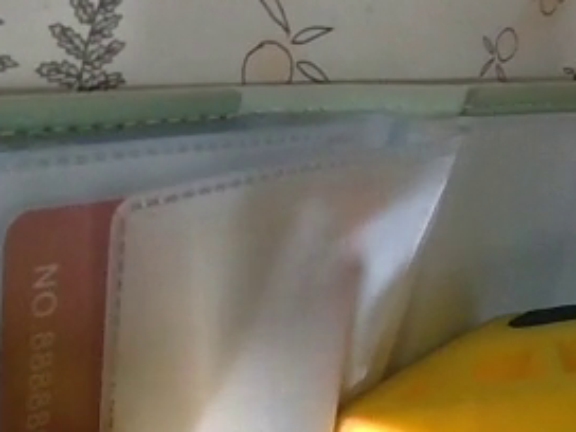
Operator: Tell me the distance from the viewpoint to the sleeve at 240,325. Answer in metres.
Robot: Roughly 0.102 m from the viewpoint.
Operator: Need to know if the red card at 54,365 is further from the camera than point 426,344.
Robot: No.
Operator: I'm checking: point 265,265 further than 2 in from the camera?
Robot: Yes.
